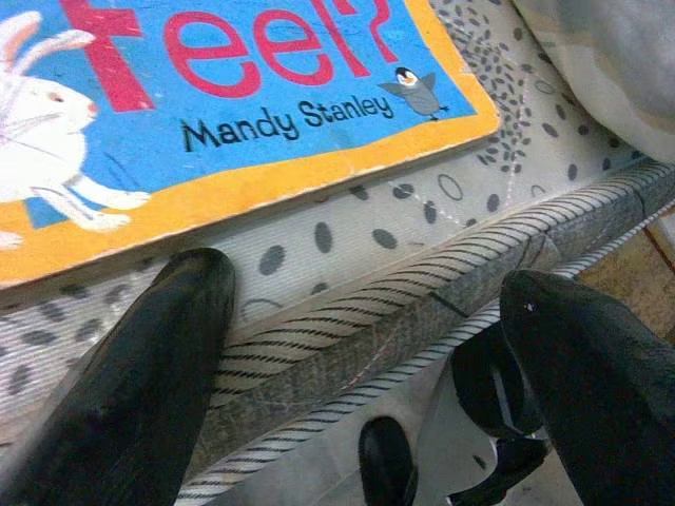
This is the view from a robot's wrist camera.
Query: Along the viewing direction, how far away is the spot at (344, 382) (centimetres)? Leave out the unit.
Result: 10.8
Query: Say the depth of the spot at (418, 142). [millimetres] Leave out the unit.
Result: 132
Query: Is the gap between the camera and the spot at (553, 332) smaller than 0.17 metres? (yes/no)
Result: yes
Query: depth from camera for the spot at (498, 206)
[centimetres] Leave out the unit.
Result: 14.9
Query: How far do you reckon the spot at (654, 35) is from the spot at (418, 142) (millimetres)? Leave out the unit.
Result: 88
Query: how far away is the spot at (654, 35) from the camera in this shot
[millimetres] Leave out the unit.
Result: 141
